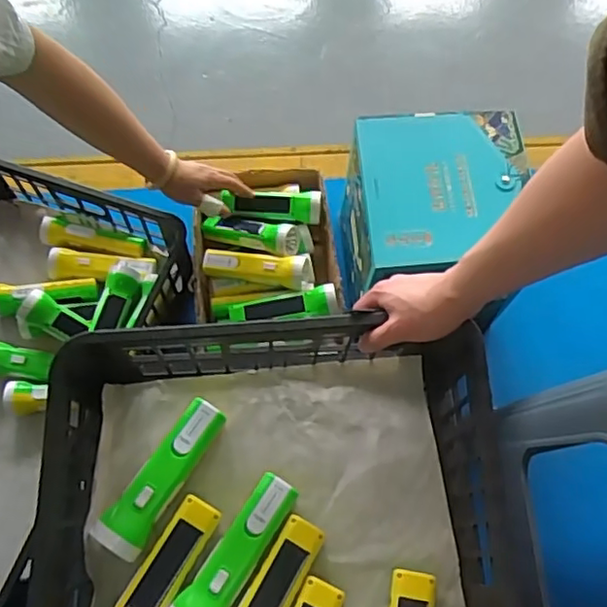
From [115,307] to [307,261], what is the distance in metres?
0.302

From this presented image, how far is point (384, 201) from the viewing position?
0.786 metres

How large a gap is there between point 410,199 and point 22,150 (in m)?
0.712

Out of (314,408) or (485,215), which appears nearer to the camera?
(314,408)

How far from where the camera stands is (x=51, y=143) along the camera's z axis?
3.552ft

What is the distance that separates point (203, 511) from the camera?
605 mm

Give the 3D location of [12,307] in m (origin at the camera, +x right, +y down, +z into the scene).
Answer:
(-0.459, 0.006, 0.958)

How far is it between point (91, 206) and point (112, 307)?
18.3 cm

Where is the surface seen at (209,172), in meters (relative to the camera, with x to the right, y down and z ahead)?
(-0.138, -0.192, 0.887)

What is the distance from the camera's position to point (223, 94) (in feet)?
3.923

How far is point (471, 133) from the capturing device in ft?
2.719

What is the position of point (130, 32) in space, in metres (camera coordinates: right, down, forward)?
(-0.338, -0.529, 1.187)

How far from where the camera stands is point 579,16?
4.238 ft

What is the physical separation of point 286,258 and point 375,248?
0.214 m

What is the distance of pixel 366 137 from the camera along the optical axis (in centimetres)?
81.5

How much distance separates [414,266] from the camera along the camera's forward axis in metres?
0.749

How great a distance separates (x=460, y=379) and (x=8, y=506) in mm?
675

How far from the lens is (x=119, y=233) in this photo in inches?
39.08

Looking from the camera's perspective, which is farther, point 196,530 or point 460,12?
point 460,12

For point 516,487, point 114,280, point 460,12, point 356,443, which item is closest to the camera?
point 356,443

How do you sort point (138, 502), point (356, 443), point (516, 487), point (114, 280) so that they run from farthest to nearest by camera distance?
point (114, 280), point (516, 487), point (356, 443), point (138, 502)

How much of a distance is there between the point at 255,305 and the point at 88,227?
0.314 m

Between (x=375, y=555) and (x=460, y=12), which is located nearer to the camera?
(x=375, y=555)
